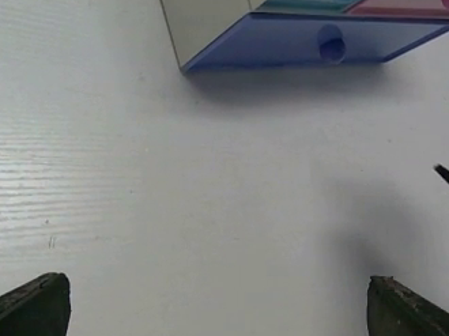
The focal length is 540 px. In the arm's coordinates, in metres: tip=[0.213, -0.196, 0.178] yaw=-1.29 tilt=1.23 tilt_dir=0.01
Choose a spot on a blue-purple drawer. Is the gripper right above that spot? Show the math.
Blue-purple drawer: at (264, 38)
Spot straight below the gripper: (33, 321)
Error right in the image ≈ 0.111 m
Error up in the image ≈ 0.182 m
Image right, in the arm's axes = (cos(yaw), sin(yaw)) = (cos(-1.29), sin(-1.29)) = (0.277, -0.961)
Image up, in the arm's axes = (-sin(yaw), cos(yaw)) = (0.961, 0.277)
Move = error right × image right + error up × image up = 0.111 × (0.277, -0.961) + 0.182 × (0.961, 0.277) = (0.206, -0.056) m
Target = tip + move = (0.213, -0.196) + (0.206, -0.056) = (0.419, -0.252) m
Distance to move = √(0.206² + (-0.056)²) = 0.213 m
Lined up (within 0.02 m)? 0.213 ≥ 0.02, so no
